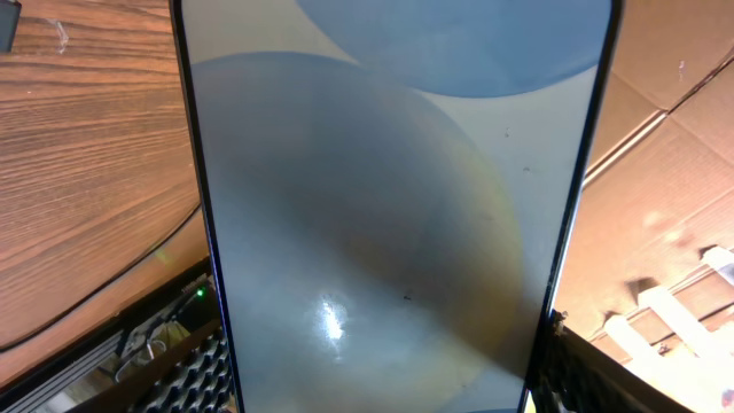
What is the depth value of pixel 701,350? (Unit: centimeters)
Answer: Approx. 83.2 cm.
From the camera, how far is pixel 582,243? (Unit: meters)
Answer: Approx. 0.841 m.
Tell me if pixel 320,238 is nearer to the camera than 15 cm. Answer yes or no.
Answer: Yes.
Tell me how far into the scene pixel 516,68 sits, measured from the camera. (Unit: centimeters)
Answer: Approx. 6.4 cm.
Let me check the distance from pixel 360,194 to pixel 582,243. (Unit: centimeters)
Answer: Approx. 91.2 cm.
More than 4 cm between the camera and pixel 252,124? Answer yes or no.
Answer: Yes.
